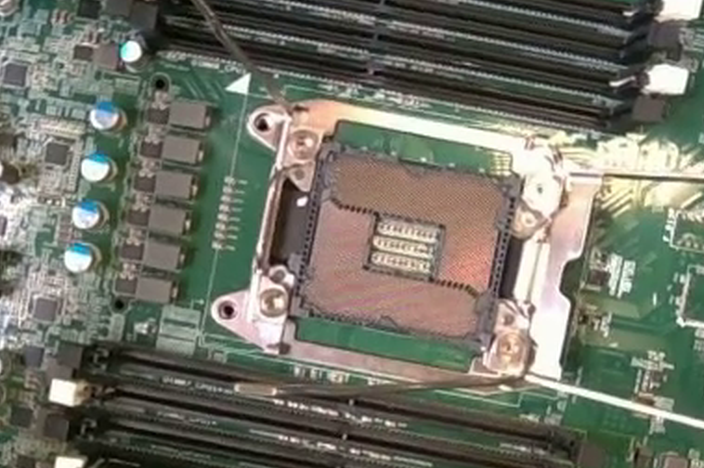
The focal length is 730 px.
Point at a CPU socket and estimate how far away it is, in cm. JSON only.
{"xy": [420, 251], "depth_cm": 21.6}
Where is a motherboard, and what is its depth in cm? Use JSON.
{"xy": [177, 266], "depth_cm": 21.1}
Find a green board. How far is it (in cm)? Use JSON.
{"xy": [665, 285], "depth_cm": 21.5}
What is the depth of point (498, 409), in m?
0.22
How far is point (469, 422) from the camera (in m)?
0.21
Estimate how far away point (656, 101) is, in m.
0.19
